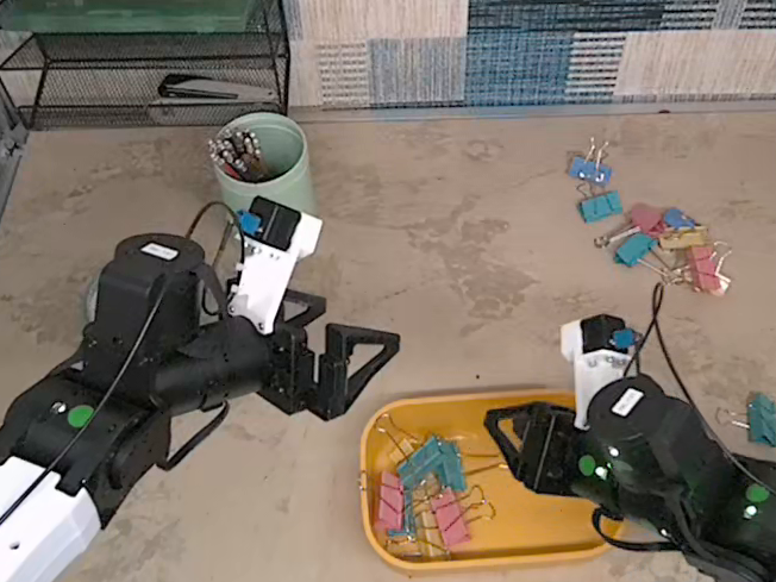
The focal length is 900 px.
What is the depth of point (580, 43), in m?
1.19
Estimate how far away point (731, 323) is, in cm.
101.9
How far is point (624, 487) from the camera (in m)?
0.64
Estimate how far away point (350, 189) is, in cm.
114.8
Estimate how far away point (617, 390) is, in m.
0.64
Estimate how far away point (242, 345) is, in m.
0.64
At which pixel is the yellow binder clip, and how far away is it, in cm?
(431, 543), 84.7 cm
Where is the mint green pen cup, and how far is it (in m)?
(285, 177), 0.963 m
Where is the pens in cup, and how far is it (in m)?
(237, 151), 0.954 m
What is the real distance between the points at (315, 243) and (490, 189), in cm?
52.3
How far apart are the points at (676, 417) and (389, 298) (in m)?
0.49
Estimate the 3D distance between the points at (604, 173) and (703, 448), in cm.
58.0
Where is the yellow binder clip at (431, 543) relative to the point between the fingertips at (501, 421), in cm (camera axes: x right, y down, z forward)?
-6.2, 12.4, 4.1
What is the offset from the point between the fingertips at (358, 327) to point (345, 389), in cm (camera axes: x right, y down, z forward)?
-0.6, 3.5, -7.3
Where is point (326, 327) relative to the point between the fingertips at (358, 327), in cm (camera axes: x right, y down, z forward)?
-1.8, -1.3, -9.3
